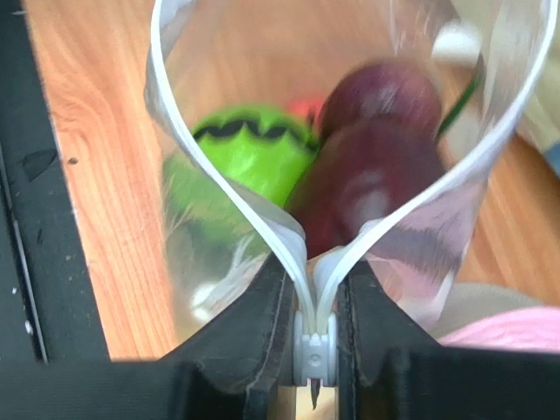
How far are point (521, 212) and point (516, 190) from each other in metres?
0.017

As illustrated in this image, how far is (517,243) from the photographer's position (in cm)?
40.9

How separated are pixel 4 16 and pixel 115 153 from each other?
132mm

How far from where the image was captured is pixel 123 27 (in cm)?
41.1

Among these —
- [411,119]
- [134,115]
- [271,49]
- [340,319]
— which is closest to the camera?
[340,319]

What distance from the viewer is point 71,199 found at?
37.3cm

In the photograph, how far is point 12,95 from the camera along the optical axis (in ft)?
1.292

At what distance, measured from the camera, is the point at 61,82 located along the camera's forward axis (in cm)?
39.4

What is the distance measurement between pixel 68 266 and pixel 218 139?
10.19 inches

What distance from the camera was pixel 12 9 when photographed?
40.7cm

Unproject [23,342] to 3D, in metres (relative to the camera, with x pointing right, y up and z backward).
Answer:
(-0.153, -0.079, -0.346)

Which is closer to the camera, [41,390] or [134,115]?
[41,390]

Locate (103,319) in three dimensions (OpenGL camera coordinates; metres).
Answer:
(-0.109, -0.068, -0.356)

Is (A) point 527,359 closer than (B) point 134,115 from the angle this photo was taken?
Yes

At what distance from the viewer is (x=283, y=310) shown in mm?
103

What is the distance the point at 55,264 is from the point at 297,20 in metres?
0.220

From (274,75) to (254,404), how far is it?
231 mm

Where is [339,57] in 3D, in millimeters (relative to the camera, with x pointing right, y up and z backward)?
(30, 77, -278)

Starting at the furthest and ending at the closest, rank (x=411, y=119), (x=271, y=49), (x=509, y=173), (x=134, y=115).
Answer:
(x=509, y=173) > (x=134, y=115) > (x=271, y=49) > (x=411, y=119)

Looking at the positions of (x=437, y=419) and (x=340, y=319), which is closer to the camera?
(x=437, y=419)

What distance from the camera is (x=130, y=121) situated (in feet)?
1.290

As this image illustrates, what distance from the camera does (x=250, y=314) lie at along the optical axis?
0.324 feet

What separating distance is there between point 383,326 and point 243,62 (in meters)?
0.206
